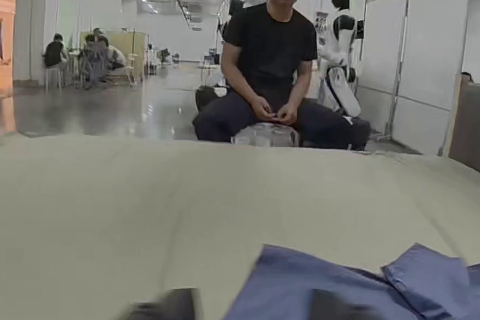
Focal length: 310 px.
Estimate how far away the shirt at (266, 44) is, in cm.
158.4
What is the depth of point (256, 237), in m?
0.52
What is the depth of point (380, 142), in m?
3.49
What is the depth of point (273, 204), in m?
0.66
